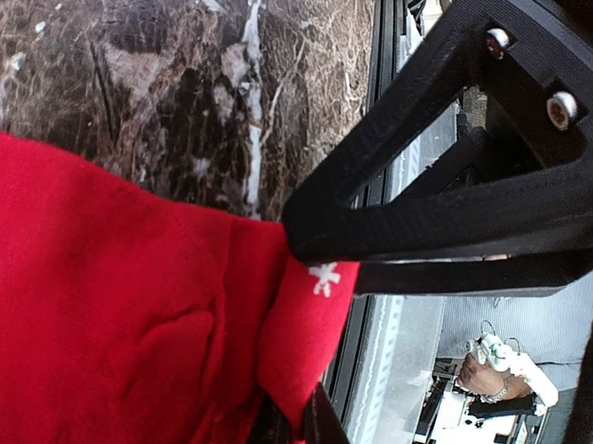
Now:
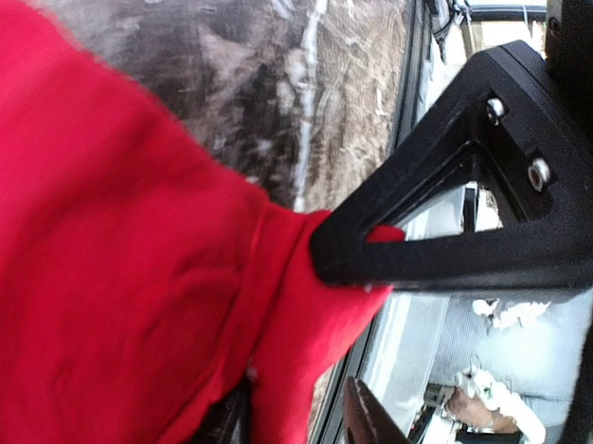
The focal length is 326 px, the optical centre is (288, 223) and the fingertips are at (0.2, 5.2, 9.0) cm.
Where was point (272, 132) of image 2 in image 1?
[211, 147]
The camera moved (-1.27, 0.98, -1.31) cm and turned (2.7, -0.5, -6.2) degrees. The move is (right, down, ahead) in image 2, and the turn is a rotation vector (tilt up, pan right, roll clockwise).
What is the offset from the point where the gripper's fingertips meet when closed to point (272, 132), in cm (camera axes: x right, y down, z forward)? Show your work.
In image 1: (211, 147)
Lens distortion: small
Without the rotation = (211, 147) rotated by (-2.7, 0.5, 6.2) degrees = (222, 156)
Parallax in x = 222 - 272 = -50 px
Pixels from centre = 222 - 288 = -66 px
Depth = (focal length * move right - pixels from centre * move ahead) / parallax = (326 * (-1.27) - (-66) * (-1.31)) / (-50) = (-414.02 - 86.46) / (-50) = -500.48 / (-50) = 10.0 cm
Right of the camera = (x - centre x) * depth / focal length = (272 - 288) * 10.0 / 326 = -0.5 cm
Down from the camera = (y - centre y) * depth / focal length = (132 - 223) * 10.0 / 326 = -2.8 cm
From the fingertips = (right, down, depth) - fingertips = (-0.5, -2.8, 10.0) - (0.2, 5.2, 9.0) = (-0.7, -8.0, 1.0) cm
If I closed now, would that point be between the fingertips? no
